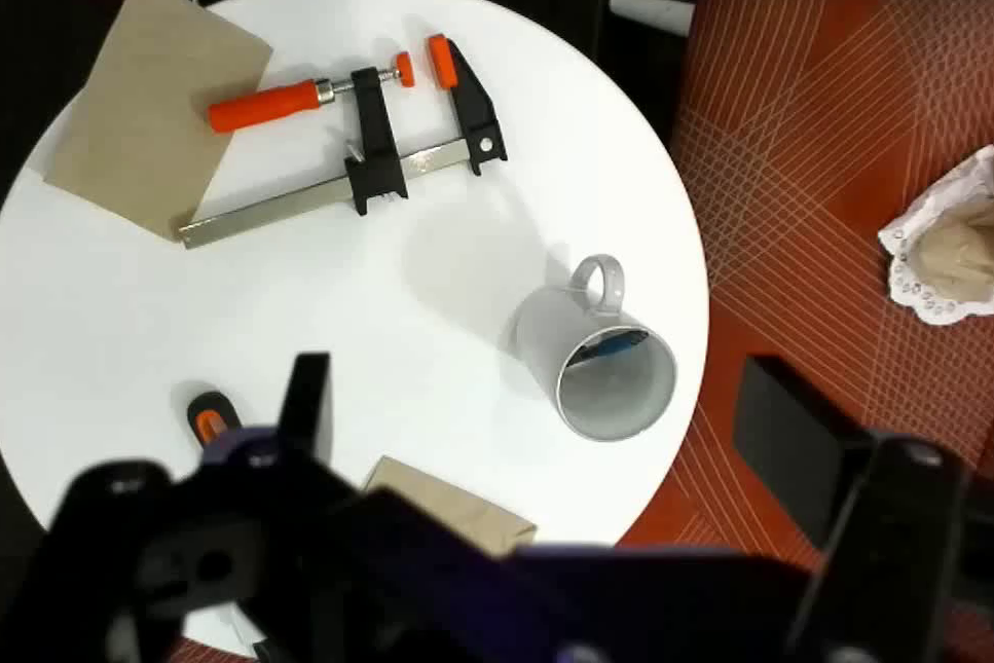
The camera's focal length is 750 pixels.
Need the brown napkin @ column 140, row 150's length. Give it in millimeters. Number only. 162
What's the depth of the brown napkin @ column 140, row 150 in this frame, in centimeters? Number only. 55.6
